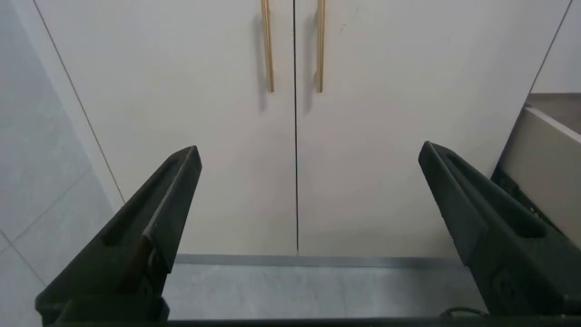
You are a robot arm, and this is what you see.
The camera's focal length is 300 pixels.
Q: How far does the camera sit from point (217, 141)?
[1] 21.9 inches [2] 10.8 inches [3] 44.5 inches
A: [1] 21.9 inches
Q: How far does the camera sit from point (235, 223)?
[1] 43.7 inches [2] 26.9 inches
A: [2] 26.9 inches
Q: How far does the camera sit from point (193, 236)?
[1] 13.0 inches [2] 28.0 inches [3] 8.9 inches [4] 19.1 inches
A: [2] 28.0 inches
Q: How far does the camera sit from point (269, 279)?
[1] 53.1 inches [2] 10.7 inches [3] 18.2 inches [4] 31.1 inches
A: [4] 31.1 inches
Q: How far does the camera sit from point (276, 171)?
[1] 2.6 inches [2] 5.4 inches [3] 23.4 inches [4] 11.2 inches
A: [3] 23.4 inches
Q: How far does the camera sit from point (128, 176)?
[1] 13.1 inches [2] 24.0 inches
A: [2] 24.0 inches
Q: Check: point (141, 107) nearer than 8.8 inches to camera?
[1] No [2] Yes
A: [1] No
Q: Estimate, in the real 3D scene, the distance from point (235, 223) to point (276, 171).
[1] 12.5 inches [2] 7.1 inches
A: [2] 7.1 inches
